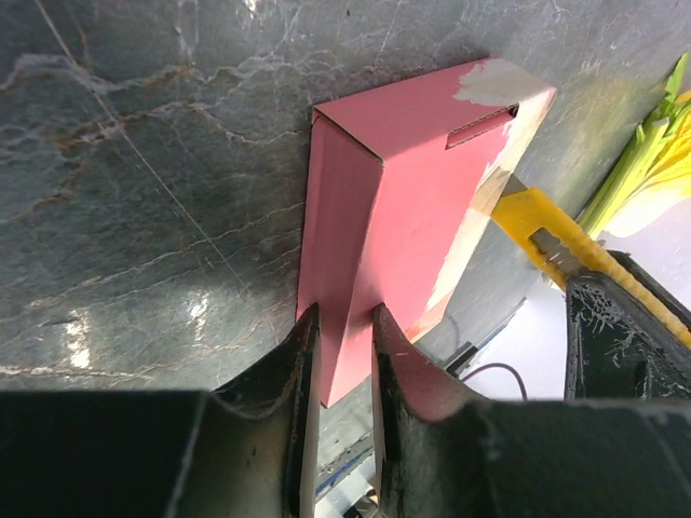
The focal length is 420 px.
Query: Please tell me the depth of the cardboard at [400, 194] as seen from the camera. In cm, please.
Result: 10.4
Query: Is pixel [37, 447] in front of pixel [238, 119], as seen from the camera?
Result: Yes
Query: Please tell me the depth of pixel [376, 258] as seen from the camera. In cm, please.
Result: 11.8
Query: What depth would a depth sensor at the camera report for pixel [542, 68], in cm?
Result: 18.2
